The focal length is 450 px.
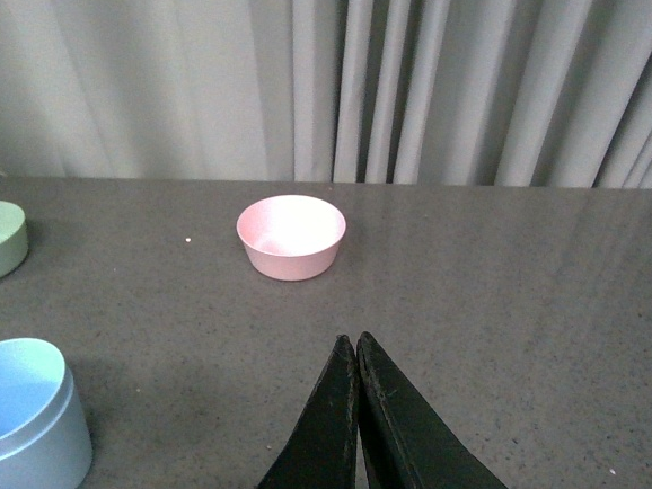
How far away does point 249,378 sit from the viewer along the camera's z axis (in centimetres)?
38.1

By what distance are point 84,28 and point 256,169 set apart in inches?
10.95

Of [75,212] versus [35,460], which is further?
[75,212]

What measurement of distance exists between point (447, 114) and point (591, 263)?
26.6 cm

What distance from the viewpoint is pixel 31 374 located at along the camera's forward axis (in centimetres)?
29.6

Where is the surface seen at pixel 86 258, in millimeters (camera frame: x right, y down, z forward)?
(-278, 16, 512)

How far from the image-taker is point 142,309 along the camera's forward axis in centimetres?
44.7

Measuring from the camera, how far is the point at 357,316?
446 mm

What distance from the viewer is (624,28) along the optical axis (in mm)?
538

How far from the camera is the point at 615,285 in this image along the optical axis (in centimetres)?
49.5

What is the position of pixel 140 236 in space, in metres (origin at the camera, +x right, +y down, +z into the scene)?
(-0.231, -0.011, 0.553)

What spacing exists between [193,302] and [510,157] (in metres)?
0.49

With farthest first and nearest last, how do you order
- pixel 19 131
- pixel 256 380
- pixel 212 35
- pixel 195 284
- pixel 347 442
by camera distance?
pixel 19 131 > pixel 212 35 > pixel 195 284 > pixel 256 380 > pixel 347 442

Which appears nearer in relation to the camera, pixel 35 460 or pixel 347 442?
pixel 347 442

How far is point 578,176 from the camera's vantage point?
66.2 cm

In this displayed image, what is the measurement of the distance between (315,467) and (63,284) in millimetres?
499

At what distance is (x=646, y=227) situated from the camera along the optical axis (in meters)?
0.60

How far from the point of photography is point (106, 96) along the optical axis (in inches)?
23.64

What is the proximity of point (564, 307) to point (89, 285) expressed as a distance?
50.0 cm

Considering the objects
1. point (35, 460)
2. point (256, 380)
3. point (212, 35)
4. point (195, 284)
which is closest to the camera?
point (35, 460)

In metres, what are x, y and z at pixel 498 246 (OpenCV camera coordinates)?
(0.210, 0.002, 0.553)

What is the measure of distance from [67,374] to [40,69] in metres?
0.49

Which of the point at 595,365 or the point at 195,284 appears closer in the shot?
the point at 595,365
